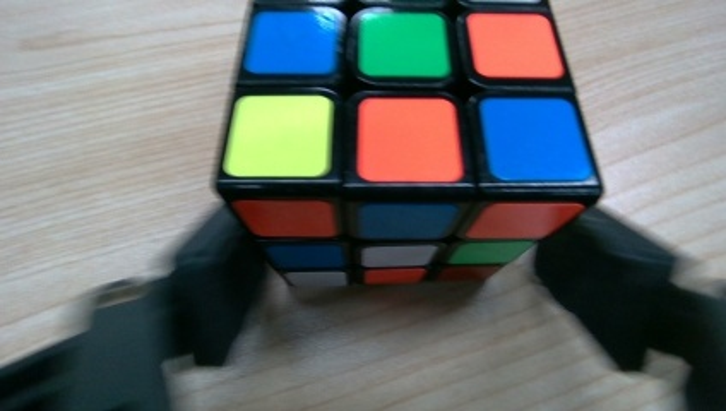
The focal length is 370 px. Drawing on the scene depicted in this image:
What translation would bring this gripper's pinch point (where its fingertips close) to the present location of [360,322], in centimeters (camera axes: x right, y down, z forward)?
(-1.1, 2.5, -1.5)

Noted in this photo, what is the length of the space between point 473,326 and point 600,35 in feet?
0.41

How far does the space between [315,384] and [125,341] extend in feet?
0.17

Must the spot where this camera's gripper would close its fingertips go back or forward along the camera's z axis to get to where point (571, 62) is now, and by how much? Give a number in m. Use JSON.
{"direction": "forward", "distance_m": 0.023}

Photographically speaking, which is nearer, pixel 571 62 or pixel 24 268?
pixel 24 268

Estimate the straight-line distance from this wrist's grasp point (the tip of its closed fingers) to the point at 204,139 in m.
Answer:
0.07

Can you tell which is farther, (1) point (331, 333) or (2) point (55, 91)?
(2) point (55, 91)

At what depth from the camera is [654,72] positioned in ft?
0.44

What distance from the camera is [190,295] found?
0.06 metres

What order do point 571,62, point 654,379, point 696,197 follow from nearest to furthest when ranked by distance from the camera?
point 654,379
point 696,197
point 571,62

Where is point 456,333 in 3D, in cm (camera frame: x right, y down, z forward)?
(2.5, 3.4, 9.7)

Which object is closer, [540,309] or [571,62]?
[540,309]

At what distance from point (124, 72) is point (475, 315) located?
14.3 cm

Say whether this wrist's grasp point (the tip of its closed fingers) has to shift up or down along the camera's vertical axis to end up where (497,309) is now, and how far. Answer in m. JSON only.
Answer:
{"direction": "down", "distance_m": 0.021}

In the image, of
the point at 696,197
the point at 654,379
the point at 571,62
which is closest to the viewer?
the point at 654,379

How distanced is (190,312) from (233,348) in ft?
0.04

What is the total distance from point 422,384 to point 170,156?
0.330ft

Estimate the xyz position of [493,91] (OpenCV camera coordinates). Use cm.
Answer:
(1.8, -1.6, 5.1)

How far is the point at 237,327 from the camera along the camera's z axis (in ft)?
0.24

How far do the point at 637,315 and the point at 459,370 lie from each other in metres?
0.04

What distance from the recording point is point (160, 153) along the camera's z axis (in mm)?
119

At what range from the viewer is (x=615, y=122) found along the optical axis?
4.91 inches

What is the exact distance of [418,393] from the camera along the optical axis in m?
0.09

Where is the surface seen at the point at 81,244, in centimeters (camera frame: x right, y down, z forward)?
(-8.1, 1.1, 10.6)

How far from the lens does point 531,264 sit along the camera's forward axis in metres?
0.10

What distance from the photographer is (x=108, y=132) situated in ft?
0.40

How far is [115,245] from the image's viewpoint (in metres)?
0.11
